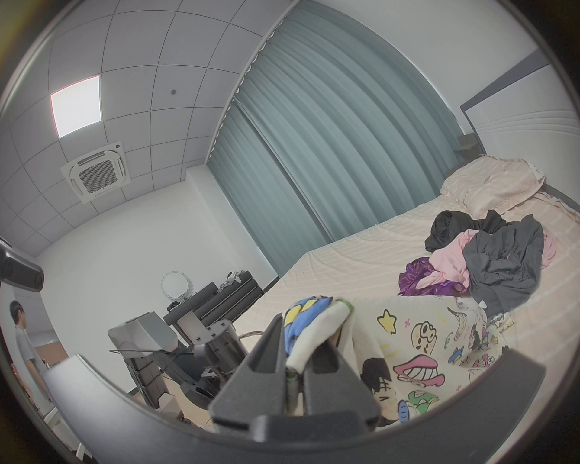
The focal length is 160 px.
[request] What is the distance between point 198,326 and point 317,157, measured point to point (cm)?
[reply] Around 304.5 cm.
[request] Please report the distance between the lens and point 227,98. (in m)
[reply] It's 1.826 m away.
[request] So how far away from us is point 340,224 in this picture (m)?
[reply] Roughly 1.783 m from the viewpoint.
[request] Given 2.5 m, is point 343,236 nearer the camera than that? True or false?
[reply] True
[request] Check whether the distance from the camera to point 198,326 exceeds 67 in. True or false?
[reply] True
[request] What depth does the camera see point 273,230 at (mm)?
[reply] Close to 2558 mm.
